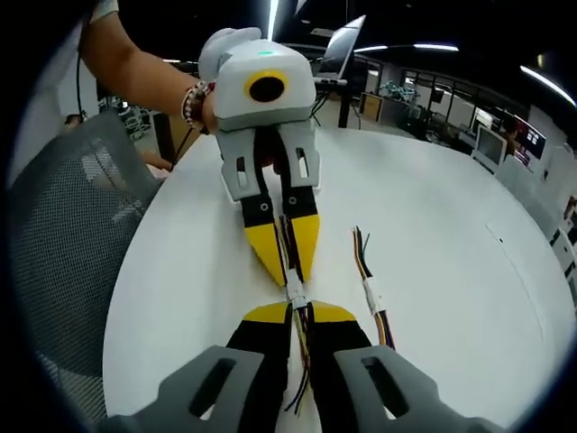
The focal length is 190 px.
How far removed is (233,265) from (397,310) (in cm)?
15.3

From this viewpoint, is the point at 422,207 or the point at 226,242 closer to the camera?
the point at 226,242

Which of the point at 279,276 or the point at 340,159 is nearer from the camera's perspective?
the point at 279,276

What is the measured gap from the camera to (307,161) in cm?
14.4

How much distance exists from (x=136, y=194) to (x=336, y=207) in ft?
0.97

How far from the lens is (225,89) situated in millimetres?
97

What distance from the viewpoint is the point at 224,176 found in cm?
13.7

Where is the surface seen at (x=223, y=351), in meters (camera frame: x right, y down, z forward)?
(-0.027, 0.048, 0.054)

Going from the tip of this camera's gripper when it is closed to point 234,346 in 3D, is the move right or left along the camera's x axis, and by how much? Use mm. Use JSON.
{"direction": "left", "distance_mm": 35}

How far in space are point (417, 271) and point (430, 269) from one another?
20 mm

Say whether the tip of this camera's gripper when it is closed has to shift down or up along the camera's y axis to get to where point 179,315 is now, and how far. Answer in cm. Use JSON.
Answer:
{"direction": "down", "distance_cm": 2.4}

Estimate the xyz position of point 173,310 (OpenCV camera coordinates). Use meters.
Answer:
(-0.104, 0.077, 0.124)

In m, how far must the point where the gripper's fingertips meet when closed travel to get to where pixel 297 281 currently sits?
0.02

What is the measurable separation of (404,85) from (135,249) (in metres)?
6.16

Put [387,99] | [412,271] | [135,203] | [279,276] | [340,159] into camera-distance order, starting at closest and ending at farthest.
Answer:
[279,276], [412,271], [135,203], [340,159], [387,99]

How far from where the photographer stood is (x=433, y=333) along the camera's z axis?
114 millimetres

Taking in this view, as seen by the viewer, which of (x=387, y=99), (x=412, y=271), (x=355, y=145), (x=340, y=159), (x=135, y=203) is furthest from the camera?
(x=387, y=99)

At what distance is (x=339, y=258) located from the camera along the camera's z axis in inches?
7.01

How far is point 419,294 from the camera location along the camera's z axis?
146 mm

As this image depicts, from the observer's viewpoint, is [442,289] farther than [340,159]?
No

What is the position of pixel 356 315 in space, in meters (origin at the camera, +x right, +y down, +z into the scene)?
(0.049, 0.077, 0.135)

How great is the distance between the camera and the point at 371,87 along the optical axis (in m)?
4.37

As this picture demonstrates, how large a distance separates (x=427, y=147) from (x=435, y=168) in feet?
0.74

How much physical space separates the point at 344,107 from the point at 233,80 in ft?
2.23

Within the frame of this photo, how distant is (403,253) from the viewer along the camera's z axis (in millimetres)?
183

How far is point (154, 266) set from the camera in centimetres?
15.3

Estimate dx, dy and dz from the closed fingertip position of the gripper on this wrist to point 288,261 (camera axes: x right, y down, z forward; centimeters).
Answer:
(-1.7, -2.2, 2.3)
